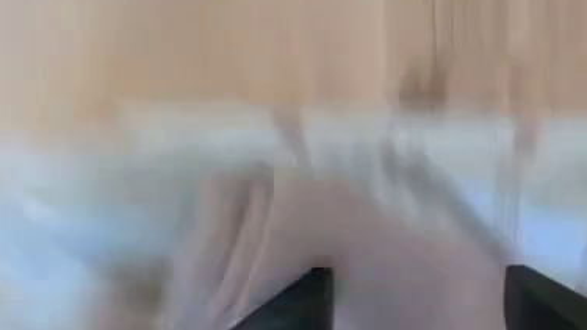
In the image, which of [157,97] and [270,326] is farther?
[157,97]

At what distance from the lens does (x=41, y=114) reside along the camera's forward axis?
0.505 feet

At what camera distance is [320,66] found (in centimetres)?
14.3

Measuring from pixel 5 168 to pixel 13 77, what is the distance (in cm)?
2.5

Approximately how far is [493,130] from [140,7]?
0.335 feet

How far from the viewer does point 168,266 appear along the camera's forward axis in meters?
0.143

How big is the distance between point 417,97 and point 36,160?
106 mm

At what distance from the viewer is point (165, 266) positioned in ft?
0.468

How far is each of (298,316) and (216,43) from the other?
0.300 feet

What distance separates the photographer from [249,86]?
0.145 m

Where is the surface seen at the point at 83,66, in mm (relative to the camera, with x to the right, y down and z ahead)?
(-56, -26, 153)

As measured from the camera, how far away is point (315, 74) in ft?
0.471

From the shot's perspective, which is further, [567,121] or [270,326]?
[567,121]

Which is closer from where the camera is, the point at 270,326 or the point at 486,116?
the point at 270,326

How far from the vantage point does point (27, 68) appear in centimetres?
15.5

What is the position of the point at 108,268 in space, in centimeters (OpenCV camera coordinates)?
(-5.0, 2.9, 14.6)

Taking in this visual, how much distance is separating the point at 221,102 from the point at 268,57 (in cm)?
1.8

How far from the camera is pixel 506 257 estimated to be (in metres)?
0.126

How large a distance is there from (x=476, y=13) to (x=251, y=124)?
0.225 ft

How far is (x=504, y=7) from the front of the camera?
0.136m

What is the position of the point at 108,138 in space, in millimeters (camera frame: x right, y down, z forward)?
(-49, -7, 149)
